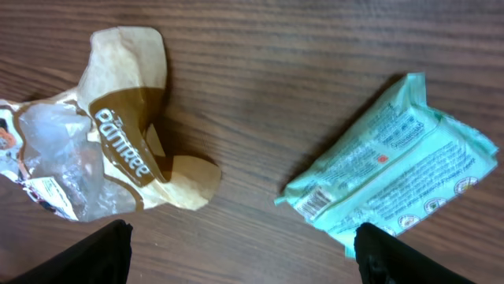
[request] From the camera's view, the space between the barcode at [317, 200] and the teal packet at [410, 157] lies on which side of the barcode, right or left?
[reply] right
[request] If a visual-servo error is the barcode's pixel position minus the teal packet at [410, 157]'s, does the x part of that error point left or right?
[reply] left
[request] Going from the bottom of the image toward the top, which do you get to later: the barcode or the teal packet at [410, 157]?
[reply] the teal packet
